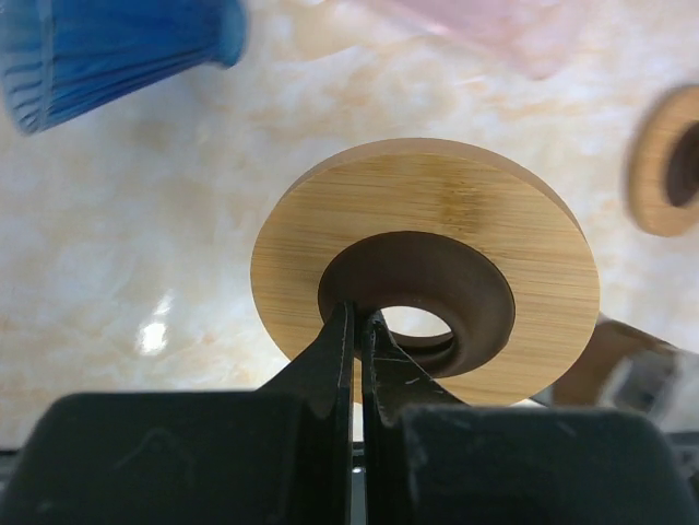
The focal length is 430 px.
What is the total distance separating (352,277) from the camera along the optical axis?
0.443 feet

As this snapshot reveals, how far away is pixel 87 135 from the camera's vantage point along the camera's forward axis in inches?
7.48

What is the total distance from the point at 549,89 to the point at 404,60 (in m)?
0.111

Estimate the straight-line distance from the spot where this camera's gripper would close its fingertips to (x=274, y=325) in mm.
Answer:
31

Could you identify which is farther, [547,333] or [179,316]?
[179,316]

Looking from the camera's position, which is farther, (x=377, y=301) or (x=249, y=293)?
(x=249, y=293)

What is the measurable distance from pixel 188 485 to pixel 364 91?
232 mm

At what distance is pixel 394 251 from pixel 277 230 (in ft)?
0.122

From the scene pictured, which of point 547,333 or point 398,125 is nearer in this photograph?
point 547,333

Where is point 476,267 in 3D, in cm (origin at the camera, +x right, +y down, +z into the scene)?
(3.7, 0.1, 12.9)

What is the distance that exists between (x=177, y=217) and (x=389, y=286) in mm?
133

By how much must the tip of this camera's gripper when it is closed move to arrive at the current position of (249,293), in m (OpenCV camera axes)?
(-0.060, -0.002, 0.091)

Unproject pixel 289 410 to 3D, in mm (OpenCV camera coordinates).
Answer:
(-5, 12, 35)

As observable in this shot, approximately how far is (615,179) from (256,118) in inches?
10.92

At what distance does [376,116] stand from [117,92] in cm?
13.2

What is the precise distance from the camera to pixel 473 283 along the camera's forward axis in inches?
5.12

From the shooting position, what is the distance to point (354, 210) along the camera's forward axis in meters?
0.126

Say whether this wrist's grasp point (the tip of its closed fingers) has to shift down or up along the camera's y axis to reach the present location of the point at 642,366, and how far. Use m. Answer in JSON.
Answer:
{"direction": "down", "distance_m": 0.037}

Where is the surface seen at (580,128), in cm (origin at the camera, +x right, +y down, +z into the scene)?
(16.0, -9.6, 30.1)

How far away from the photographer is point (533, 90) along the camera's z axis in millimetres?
276

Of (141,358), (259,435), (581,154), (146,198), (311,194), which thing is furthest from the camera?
(581,154)

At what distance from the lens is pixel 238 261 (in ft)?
0.765

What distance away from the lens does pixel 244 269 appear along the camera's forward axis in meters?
0.235

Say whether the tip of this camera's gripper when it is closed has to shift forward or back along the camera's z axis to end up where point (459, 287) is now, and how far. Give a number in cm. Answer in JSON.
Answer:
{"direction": "back", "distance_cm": 1.9}

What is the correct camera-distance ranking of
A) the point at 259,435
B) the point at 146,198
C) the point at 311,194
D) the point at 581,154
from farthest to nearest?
the point at 581,154 → the point at 146,198 → the point at 311,194 → the point at 259,435

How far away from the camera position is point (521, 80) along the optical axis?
0.270 meters

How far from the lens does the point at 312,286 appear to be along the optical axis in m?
0.143
